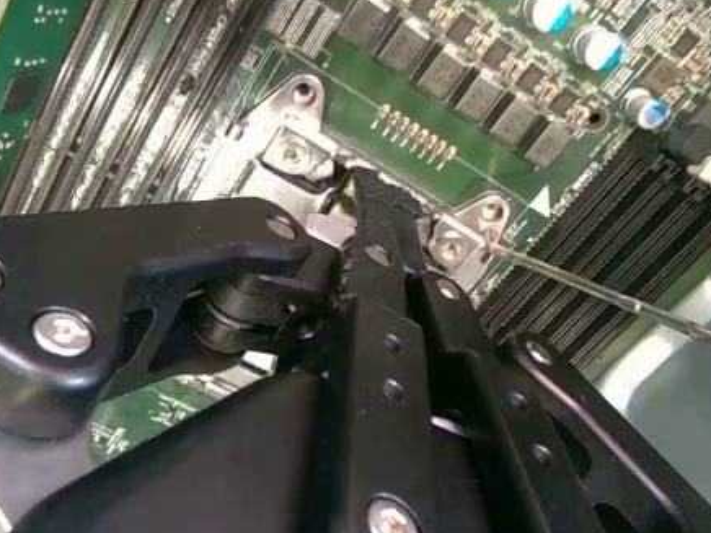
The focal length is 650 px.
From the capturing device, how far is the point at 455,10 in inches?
5.53

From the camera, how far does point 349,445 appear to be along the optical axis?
7.0cm

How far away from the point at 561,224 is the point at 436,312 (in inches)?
2.53

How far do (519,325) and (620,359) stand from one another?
0.035 metres

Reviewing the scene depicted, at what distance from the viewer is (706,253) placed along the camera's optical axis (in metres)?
0.175

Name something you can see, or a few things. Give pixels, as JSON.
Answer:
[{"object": "thin wire lever", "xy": [612, 295]}]

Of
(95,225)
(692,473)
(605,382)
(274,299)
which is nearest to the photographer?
(95,225)

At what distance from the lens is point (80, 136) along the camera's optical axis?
0.489 feet

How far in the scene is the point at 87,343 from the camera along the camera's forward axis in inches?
2.68

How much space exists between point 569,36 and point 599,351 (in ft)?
0.299

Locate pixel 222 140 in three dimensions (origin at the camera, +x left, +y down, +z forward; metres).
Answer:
(0.032, -0.030, 0.152)

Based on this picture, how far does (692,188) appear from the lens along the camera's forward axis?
0.491 ft

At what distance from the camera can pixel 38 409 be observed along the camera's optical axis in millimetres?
64

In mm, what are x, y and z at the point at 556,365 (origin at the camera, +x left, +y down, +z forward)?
(-37, 18, 120)

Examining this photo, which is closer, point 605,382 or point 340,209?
point 340,209

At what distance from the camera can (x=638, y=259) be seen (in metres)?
0.174

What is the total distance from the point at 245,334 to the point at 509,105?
0.080m

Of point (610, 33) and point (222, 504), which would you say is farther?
point (610, 33)
